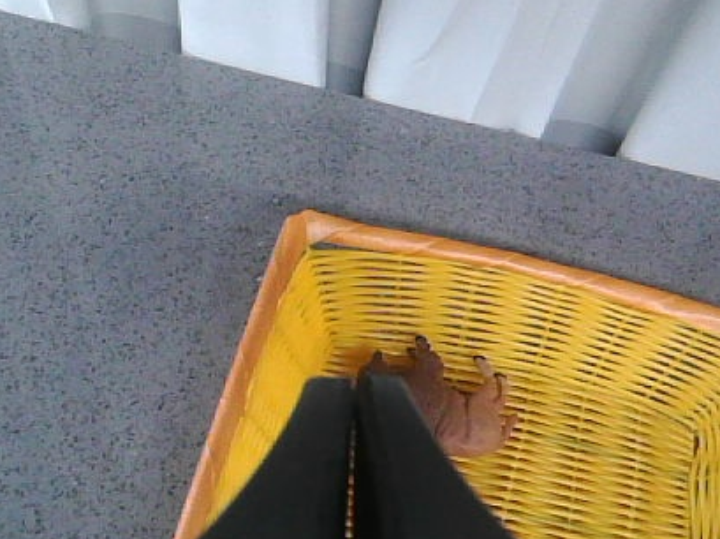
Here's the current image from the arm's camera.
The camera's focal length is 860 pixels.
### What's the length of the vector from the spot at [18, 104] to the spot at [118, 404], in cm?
21.7 cm

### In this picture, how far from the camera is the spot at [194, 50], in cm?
59.0 cm

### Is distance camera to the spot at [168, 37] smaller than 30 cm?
No

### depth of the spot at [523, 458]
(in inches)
18.4 in

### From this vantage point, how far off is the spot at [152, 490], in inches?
17.5 in

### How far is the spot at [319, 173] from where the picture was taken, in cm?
55.6 cm

